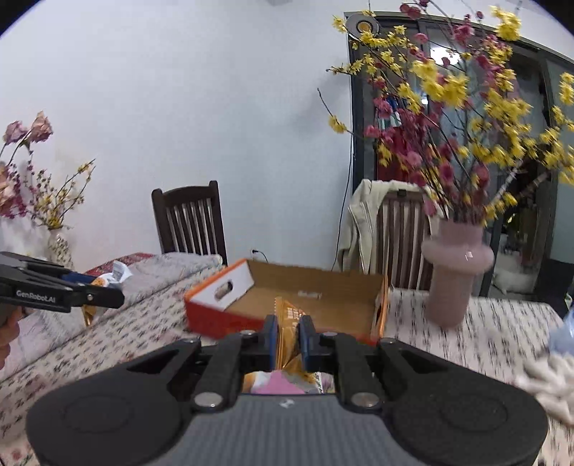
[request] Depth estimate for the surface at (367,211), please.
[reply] 114.5 centimeters
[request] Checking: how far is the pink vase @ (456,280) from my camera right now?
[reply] 39.9 centimeters
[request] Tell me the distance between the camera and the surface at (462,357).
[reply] 34.1 centimeters
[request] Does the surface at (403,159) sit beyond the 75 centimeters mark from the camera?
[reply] No
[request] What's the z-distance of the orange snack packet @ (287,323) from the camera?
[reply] 12.5 centimeters
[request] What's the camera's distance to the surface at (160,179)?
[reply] 96.4 centimeters
